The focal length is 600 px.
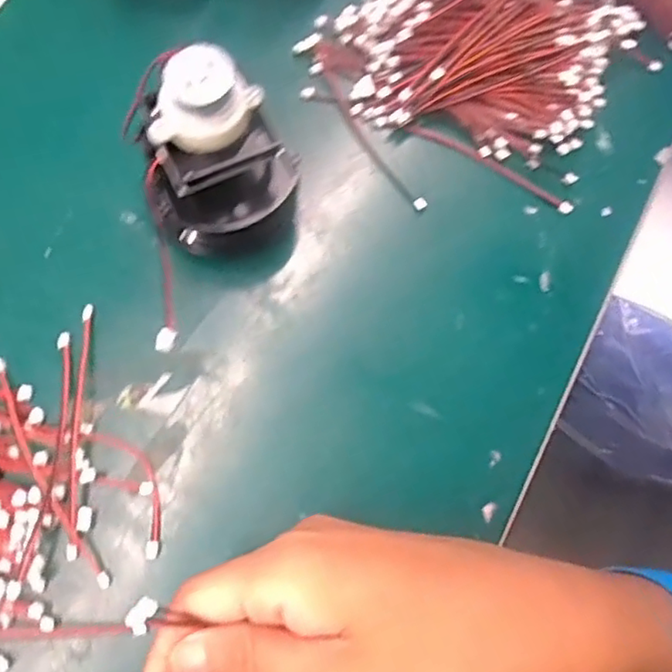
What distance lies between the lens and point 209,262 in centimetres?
28.8

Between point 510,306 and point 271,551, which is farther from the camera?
point 510,306

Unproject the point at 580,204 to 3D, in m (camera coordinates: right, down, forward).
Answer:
(0.122, -0.066, 0.302)

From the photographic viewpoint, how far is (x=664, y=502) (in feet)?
2.647

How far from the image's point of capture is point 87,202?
0.291m

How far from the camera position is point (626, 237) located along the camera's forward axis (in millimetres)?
301

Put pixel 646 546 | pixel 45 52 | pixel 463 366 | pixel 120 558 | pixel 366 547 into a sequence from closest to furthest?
pixel 366 547 → pixel 120 558 → pixel 463 366 → pixel 45 52 → pixel 646 546

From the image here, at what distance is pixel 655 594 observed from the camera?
21.8 cm

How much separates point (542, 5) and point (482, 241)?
0.124 metres

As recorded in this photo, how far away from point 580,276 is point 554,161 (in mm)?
62

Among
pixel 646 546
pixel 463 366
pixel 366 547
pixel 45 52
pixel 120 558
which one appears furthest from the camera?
pixel 646 546

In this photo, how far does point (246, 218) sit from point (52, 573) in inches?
6.59

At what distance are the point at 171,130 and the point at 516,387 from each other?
7.27 inches

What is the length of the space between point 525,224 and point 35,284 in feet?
0.775

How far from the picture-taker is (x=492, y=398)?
27.7 cm

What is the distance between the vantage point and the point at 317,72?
31.2cm

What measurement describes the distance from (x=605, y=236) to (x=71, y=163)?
26.7 centimetres

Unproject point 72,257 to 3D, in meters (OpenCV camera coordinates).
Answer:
(-0.124, -0.037, 0.285)

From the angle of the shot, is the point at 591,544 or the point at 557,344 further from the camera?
the point at 591,544

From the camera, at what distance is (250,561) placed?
19.7cm

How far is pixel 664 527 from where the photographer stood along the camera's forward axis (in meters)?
0.812

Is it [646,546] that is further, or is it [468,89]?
[646,546]

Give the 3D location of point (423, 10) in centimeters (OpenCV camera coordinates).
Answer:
(4.3, -16.1, 29.9)
